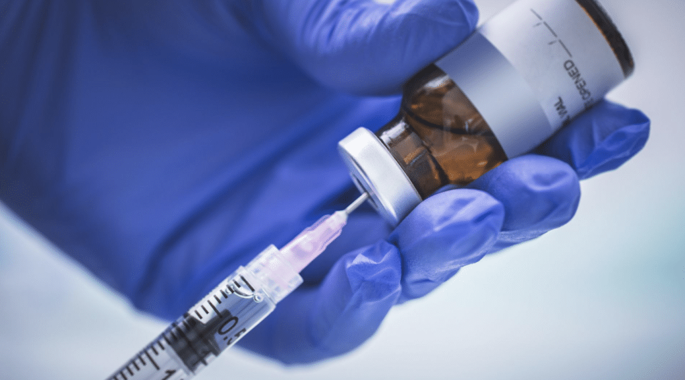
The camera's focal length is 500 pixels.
i need the depth for the silver crimp cap -> 63 millimetres
i need the depth for the brown glass vial near (440,134) -> 64 millimetres
Find the true width of the brown glass vial near (440,134). -> 15 millimetres
Give me a length estimate for the silver crimp cap. -> 13 millimetres
